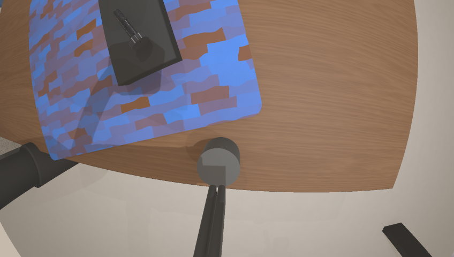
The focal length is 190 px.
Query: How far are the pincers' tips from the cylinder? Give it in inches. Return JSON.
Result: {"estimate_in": 2.4}
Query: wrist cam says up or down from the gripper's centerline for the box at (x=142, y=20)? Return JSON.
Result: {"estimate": "up"}
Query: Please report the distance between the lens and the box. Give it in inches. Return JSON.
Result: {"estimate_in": 6.3}
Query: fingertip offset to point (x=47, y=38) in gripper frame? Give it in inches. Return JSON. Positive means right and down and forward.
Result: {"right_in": -11.1, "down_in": -6.4, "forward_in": 4.1}
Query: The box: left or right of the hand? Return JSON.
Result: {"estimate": "left"}
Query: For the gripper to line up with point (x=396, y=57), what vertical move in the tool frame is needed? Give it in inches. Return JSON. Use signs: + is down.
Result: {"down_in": -4.6}
